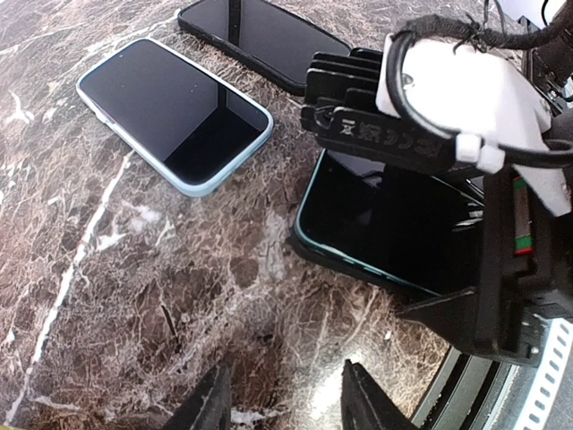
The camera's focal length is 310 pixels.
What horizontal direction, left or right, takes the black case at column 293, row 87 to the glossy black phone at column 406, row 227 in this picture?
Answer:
right
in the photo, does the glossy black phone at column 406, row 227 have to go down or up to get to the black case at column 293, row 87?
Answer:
up
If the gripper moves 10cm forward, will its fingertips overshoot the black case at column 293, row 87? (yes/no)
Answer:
no
